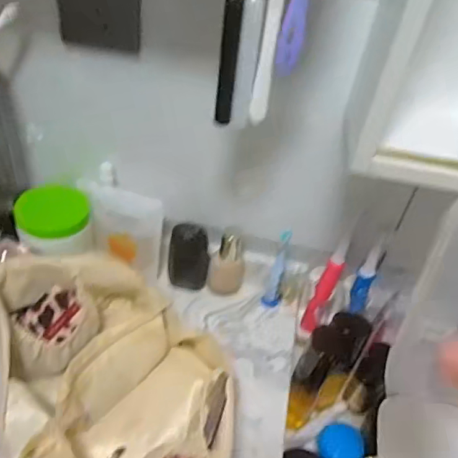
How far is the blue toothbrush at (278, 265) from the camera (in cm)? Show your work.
Edges: (291, 231), (268, 307)
Physical size parallel to the image plane ≈ 10.4 cm
Size in the image = √((291 - 268)² + (307 - 231)²) = 79 px
Focal length ≈ 490 px
Distance from the camera = focal length · physical size / size in the image = 490 · 10.4 / 79 = 64.5 cm
